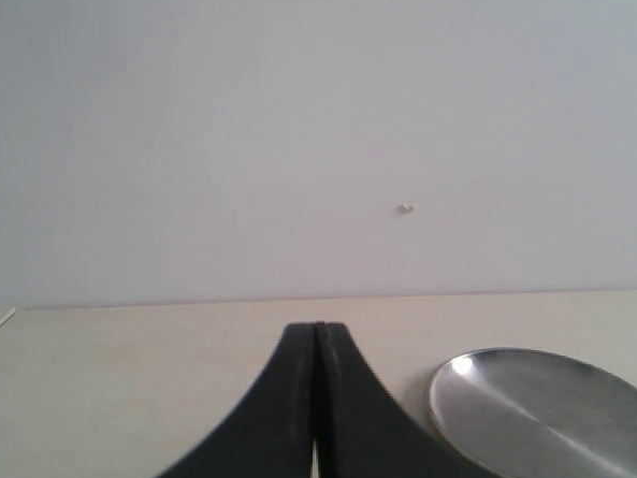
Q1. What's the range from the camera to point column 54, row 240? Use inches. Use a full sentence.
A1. The distance from the camera to point column 54, row 240 is 26.2 inches.

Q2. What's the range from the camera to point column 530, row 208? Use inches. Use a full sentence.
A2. The distance from the camera to point column 530, row 208 is 27.1 inches.

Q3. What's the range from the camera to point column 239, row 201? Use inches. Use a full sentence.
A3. The distance from the camera to point column 239, row 201 is 26.0 inches.

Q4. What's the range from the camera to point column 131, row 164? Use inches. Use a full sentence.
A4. The distance from the camera to point column 131, row 164 is 25.0 inches.

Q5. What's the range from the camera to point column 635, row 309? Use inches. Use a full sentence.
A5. The distance from the camera to point column 635, row 309 is 26.9 inches.

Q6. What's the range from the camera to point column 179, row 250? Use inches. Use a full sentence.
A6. The distance from the camera to point column 179, row 250 is 26.8 inches.

